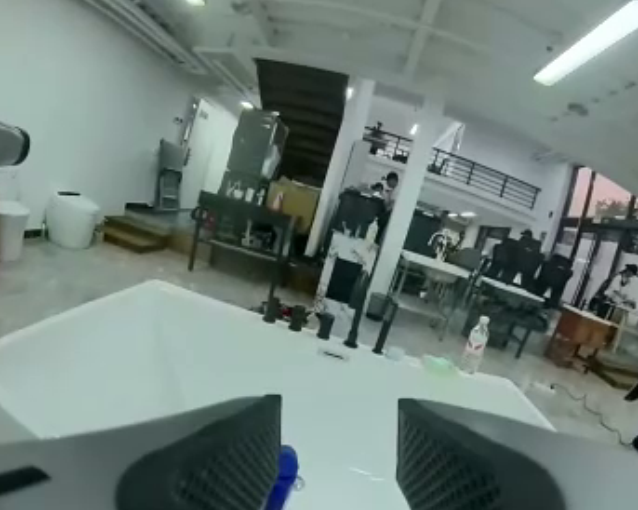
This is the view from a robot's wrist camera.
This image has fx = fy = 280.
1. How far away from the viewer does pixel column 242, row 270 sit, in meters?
roughly 3.390 meters
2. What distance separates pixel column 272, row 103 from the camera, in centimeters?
roughly 395.4 centimeters
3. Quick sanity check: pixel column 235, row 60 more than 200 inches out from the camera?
no
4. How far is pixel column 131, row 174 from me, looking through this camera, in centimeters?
roughly 368.0 centimeters
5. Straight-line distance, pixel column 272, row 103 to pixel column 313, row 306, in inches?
roughly 121.0 inches
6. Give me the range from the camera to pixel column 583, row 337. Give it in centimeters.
roughly 260.4 centimeters
